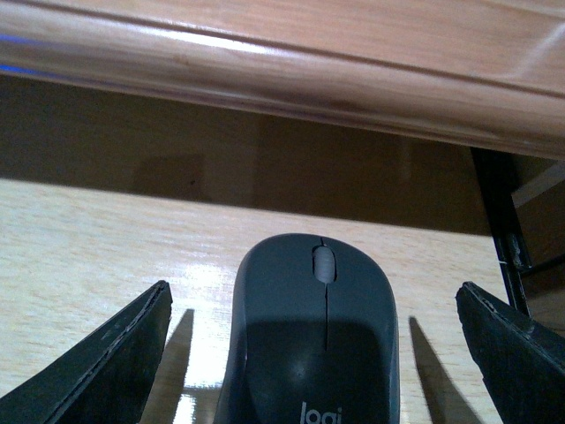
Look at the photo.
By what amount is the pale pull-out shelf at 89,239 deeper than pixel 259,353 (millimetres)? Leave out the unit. 42
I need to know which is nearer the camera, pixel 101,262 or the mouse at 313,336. mouse at 313,336
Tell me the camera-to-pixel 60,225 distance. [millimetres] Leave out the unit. 141
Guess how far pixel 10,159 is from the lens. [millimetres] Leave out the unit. 153
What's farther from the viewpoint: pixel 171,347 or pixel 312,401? pixel 171,347
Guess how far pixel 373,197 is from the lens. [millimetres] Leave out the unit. 173
